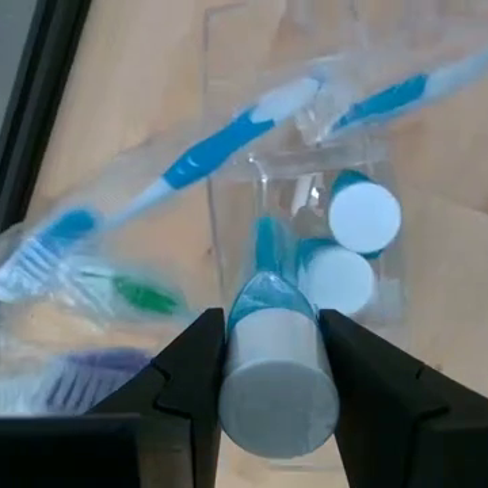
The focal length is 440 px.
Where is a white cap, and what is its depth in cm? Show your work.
Pixel: (278, 392)
Edges: (279, 309), (279, 457)
Size in pixels = 457 - 309 = 148 px
Actual size ≈ 2.7 cm
Distance from the camera = focal length × actual size / size in pixels = 440 × 2.7 / 148 = 8.0 cm
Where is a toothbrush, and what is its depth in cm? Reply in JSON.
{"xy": [26, 271], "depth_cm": 27.3}
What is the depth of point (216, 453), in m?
0.085
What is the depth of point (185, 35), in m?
0.239
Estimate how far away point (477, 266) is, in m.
0.216
